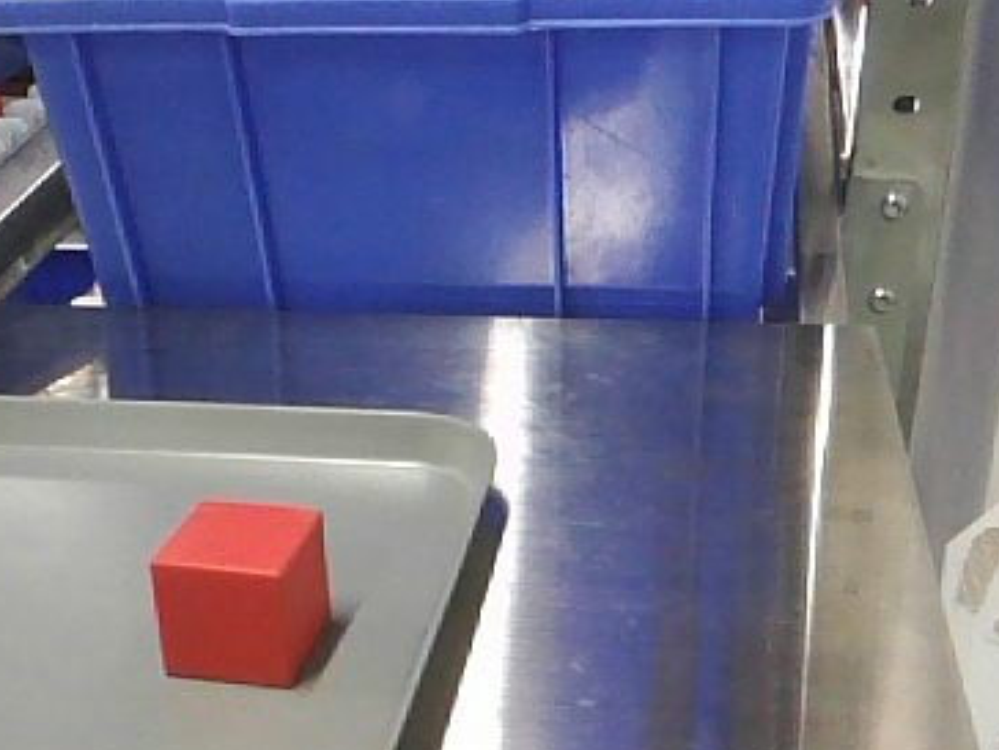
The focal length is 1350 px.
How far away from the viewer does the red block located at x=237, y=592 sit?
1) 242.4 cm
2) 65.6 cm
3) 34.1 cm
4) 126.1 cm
3)
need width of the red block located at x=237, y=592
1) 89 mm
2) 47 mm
2)
